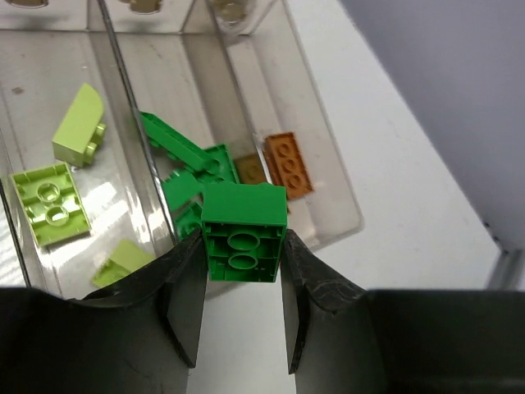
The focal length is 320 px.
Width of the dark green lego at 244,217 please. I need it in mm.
31 mm.

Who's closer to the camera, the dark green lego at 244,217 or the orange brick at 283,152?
The dark green lego.

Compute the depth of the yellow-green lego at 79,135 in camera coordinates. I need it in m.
0.207 m.

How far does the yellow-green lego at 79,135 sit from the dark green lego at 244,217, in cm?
14.9 cm.

